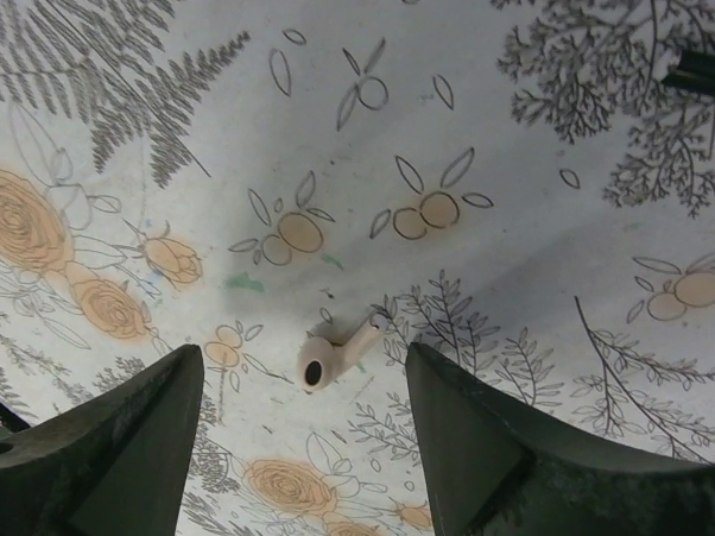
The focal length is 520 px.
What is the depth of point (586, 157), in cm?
10.6
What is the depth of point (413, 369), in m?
0.142
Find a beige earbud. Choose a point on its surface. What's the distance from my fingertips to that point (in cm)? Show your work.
Where the fingertips would meet: pixel (303, 354), depth: about 14.9 cm
Beige earbud: pixel (328, 359), depth: about 15.2 cm
Forward = object depth - fingertip depth = 15.2 - 14.9 = 0.3 cm
Right of the fingertips: about 0.7 cm
Down from the fingertips: about 0.2 cm
Total distance = sqrt(forward^2 + right^2 + down^2) = sqrt(0.3^2 + 0.7^2 + 0.2^2) = 0.8 cm
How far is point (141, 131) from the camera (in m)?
0.133
